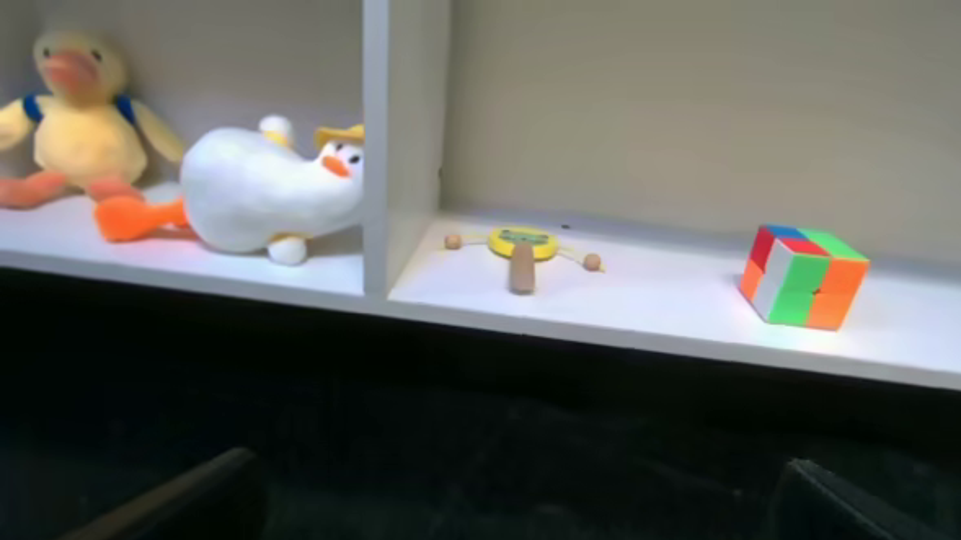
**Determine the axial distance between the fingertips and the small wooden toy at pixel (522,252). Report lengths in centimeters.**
approx. 26.1 centimeters

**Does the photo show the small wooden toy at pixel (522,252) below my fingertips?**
no

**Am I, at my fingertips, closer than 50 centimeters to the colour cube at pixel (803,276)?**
yes

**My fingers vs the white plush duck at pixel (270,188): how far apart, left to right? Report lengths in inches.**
6.0 inches to the left

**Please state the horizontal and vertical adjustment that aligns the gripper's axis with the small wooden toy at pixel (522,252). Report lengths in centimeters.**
0.3 centimeters to the left, 7.0 centimeters down

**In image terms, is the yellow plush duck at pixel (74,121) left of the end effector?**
yes

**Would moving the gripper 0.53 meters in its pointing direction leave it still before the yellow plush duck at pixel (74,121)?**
no

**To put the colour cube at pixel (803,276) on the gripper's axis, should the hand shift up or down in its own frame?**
down

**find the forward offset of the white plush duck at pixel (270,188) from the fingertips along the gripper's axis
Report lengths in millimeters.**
approx. 232 millimeters

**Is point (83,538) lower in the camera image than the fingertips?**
yes

